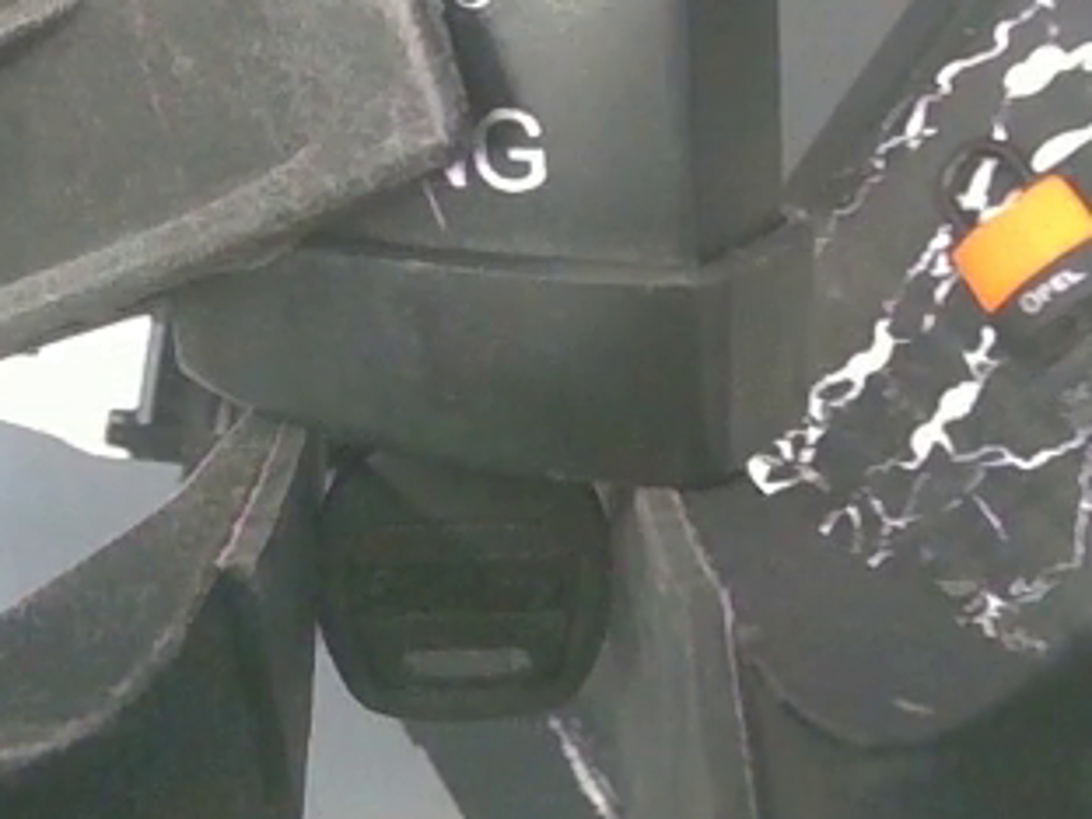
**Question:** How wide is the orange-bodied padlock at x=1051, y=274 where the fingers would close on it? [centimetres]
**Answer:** I'd put it at 4 centimetres.

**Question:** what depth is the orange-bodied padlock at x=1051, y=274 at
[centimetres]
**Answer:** Somewhere near 46 centimetres.

